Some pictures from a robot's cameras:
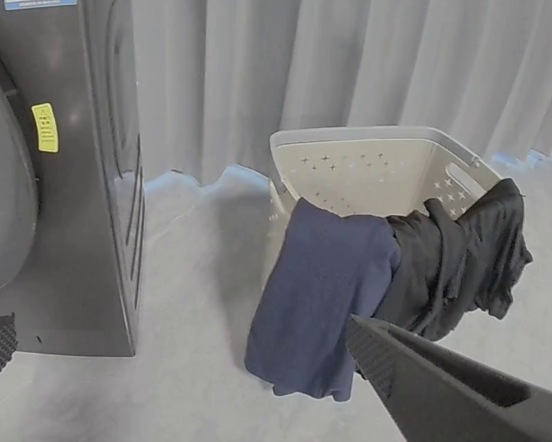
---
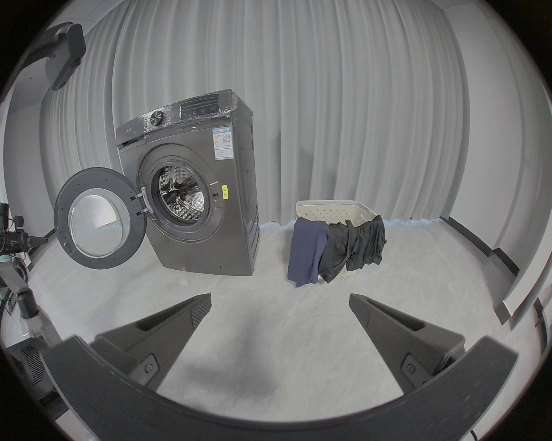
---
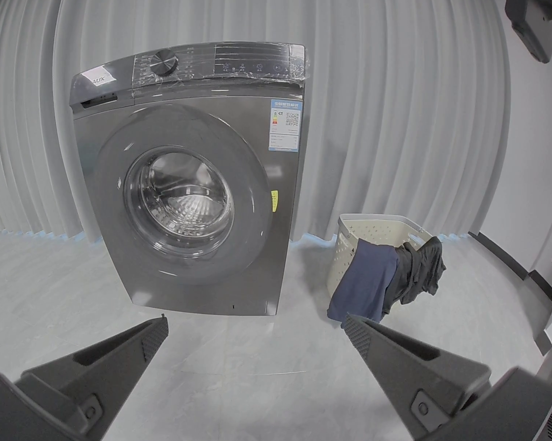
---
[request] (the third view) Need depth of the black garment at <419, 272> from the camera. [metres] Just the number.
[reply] 0.578
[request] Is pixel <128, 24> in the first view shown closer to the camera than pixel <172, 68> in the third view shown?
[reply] No
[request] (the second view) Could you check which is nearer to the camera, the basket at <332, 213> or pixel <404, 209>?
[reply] basket at <332, 213>
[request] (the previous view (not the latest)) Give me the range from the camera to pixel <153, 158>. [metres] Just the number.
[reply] 0.483
